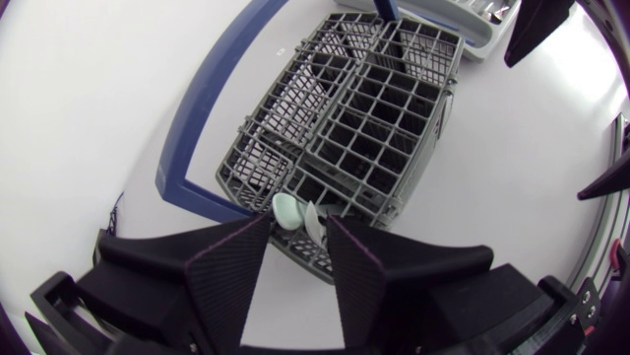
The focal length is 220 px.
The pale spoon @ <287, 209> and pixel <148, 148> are 679 millimeters apart.
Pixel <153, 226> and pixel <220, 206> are 487 millimeters apart.
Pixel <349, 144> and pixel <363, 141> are 10 millimeters apart.
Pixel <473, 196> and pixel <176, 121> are 269 millimeters apart.
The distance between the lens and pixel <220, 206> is 115 millimeters.
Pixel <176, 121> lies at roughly 86 millimeters from the camera.
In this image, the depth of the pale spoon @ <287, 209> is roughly 129 millimeters.
